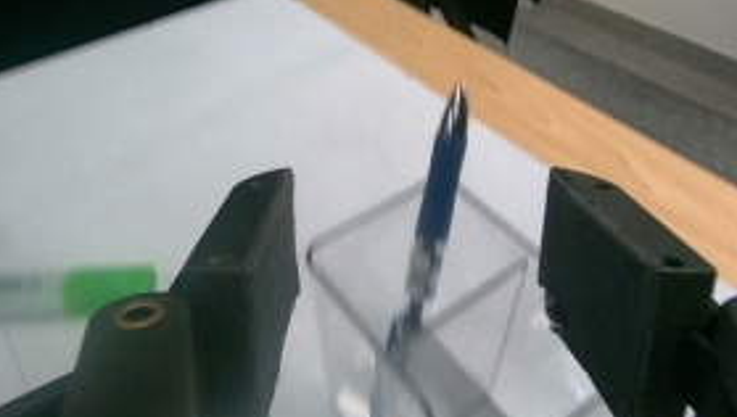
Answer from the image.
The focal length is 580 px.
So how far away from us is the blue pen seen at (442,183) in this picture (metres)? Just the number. 0.195
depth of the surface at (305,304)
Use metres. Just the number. 0.291
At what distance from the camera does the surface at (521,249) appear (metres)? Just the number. 0.187
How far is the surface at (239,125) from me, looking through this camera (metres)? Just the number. 0.389
